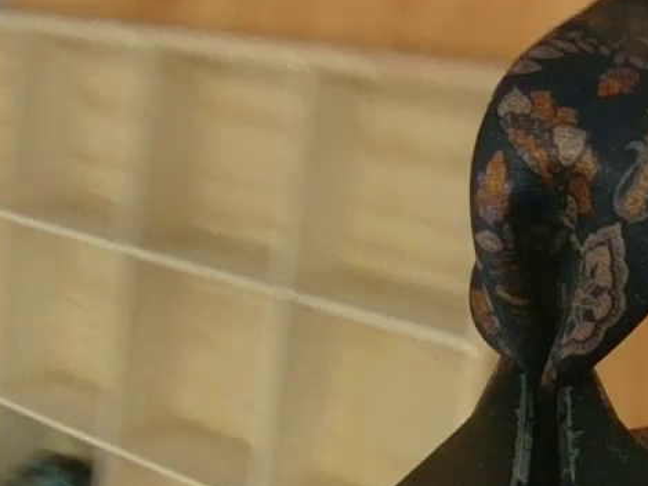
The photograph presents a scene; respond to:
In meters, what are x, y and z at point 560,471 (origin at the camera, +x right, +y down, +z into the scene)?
(0.025, 0.025, 0.093)

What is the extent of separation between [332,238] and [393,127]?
64 mm

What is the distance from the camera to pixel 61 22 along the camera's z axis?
0.550 meters

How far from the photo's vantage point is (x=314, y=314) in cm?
46.1

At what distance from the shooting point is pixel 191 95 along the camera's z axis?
0.531 meters

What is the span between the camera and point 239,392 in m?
0.521

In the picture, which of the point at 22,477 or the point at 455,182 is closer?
the point at 455,182

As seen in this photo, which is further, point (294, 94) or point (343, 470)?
point (343, 470)

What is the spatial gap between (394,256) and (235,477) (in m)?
0.147

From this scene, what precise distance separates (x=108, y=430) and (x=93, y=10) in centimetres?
25.0

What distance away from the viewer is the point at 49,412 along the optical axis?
22.55 inches

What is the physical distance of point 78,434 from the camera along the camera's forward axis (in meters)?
0.541

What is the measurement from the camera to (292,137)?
1.457 ft

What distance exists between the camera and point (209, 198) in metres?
0.531

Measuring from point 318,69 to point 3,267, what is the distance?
251mm

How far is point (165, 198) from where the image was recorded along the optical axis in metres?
0.530

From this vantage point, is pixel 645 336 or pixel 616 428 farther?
pixel 645 336

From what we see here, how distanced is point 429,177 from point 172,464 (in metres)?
0.213

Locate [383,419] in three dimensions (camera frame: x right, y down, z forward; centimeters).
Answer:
(3.1, 8.9, 45.8)

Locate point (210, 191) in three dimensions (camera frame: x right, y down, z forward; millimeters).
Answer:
(-59, -29, 531)

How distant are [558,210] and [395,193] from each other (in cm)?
32.3

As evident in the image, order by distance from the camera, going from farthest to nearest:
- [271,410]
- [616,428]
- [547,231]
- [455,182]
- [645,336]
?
[271,410]
[455,182]
[645,336]
[547,231]
[616,428]

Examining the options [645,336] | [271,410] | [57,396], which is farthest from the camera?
[57,396]
